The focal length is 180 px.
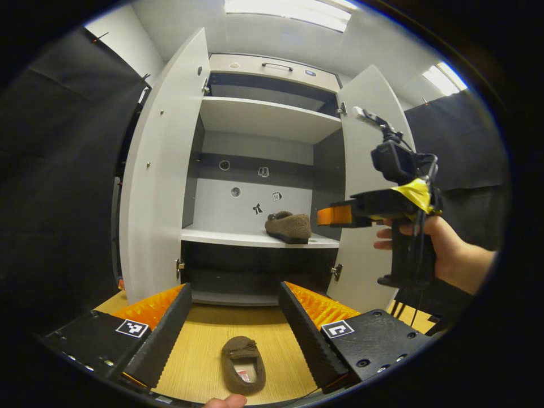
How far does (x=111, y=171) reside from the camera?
69.5cm

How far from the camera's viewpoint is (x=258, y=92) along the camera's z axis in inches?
22.65

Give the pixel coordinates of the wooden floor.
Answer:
[204, 351]

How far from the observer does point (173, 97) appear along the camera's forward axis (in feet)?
0.743

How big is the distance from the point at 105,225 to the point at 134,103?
0.894m

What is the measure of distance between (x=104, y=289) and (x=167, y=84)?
46.02 inches

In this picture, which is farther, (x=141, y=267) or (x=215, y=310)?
(x=215, y=310)

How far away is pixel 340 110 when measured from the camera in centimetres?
50.6

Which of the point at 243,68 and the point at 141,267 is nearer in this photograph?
the point at 141,267

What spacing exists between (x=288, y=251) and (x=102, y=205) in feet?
3.225

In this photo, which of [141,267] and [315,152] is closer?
[141,267]

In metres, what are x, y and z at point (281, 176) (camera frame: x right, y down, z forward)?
(0.041, -0.131, 0.755)

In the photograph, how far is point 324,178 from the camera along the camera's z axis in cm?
68.1

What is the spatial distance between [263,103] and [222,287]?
2.085 ft

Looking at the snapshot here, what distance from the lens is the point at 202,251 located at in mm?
618

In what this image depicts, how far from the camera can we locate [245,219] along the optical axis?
0.718 m

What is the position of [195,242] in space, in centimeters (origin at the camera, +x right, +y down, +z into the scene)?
(-28.1, 16.3, 61.4)

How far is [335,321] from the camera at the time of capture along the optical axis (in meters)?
0.081
